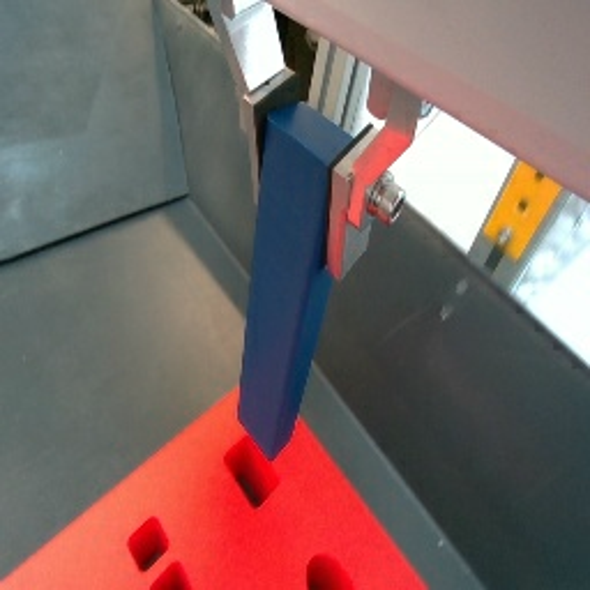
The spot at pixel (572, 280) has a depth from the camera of 292 millimetres.
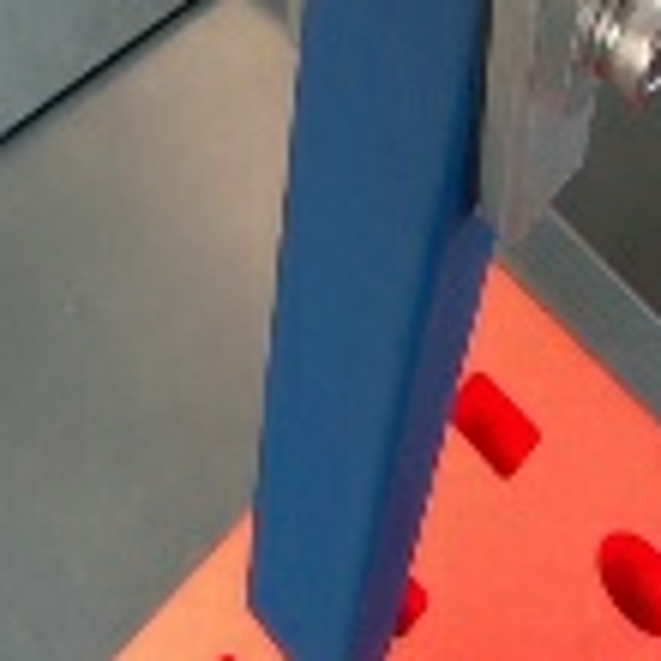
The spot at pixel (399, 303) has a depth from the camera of 148 millimetres.
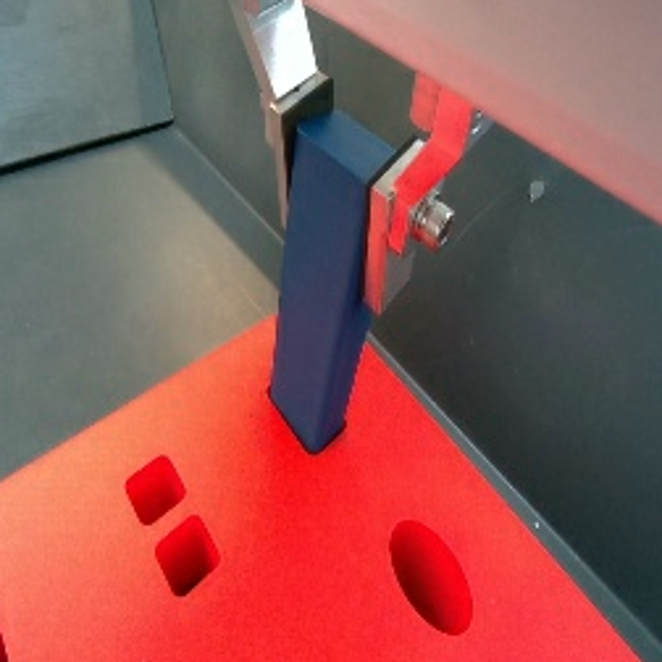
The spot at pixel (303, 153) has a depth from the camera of 129 millimetres.
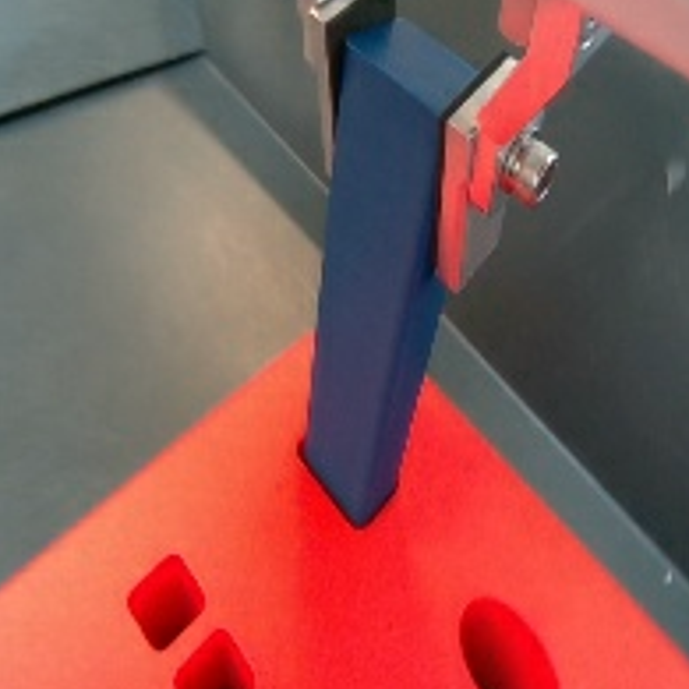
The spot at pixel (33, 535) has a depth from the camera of 231 millimetres.
